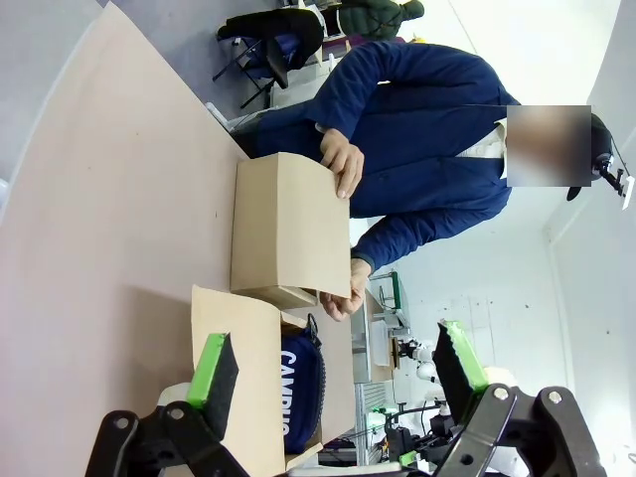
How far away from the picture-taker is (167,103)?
17.85 inches

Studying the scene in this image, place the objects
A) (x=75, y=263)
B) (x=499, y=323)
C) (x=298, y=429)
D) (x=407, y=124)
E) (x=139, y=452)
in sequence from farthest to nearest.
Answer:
(x=499, y=323), (x=407, y=124), (x=298, y=429), (x=75, y=263), (x=139, y=452)

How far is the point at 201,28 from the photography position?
1.939 metres

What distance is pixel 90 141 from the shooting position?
320 mm

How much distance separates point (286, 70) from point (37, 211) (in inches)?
90.30

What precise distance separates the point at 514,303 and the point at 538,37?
104.93 inches

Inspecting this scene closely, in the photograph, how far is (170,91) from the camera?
0.462 m

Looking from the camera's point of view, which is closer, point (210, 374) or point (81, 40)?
point (210, 374)

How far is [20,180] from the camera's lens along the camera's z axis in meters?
0.235

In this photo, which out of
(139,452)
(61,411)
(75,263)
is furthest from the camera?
(75,263)

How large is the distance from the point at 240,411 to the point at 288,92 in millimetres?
2586

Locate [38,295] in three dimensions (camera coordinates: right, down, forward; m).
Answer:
(-0.242, 0.045, 0.244)

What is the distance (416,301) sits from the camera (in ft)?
13.055

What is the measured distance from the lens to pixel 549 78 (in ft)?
7.747

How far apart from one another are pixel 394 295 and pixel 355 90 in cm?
233.2

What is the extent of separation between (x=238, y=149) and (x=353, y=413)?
0.950m

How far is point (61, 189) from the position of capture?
28.0 cm

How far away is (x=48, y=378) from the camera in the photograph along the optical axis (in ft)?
0.770

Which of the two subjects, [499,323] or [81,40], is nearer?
[81,40]

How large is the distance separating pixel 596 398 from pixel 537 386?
79.8 cm

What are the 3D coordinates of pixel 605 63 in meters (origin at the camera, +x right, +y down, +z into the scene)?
(2.355, -1.478, 1.978)

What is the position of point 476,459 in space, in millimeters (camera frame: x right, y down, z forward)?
(37, 50, 67)

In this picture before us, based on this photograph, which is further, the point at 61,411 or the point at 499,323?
the point at 499,323
